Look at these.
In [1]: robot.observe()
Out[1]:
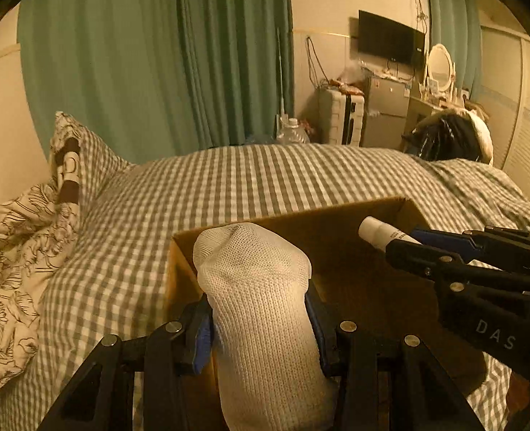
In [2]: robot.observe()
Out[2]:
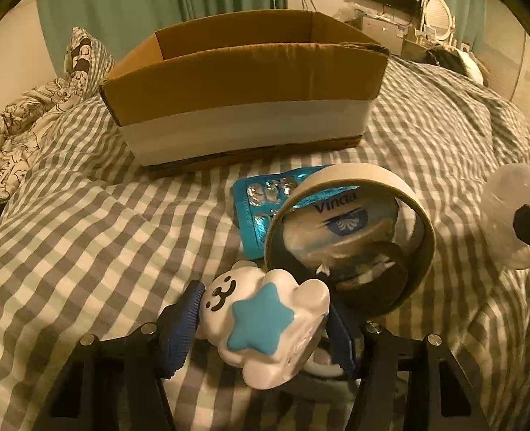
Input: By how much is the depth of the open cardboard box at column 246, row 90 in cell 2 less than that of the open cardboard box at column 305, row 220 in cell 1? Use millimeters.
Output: 47mm
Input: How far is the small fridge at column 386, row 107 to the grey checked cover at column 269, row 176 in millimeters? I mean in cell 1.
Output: approximately 1617mm
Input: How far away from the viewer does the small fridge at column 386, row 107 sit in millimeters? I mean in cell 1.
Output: approximately 1427mm
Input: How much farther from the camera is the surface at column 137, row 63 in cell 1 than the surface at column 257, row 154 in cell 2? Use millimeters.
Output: 635mm
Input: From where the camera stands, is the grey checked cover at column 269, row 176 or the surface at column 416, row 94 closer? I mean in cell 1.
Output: the grey checked cover at column 269, row 176
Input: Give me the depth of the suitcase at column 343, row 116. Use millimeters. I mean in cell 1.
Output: approximately 1468mm
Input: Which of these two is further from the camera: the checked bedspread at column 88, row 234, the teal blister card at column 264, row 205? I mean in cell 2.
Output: the teal blister card
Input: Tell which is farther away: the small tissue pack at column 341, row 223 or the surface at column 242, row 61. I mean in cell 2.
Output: the surface at column 242, row 61
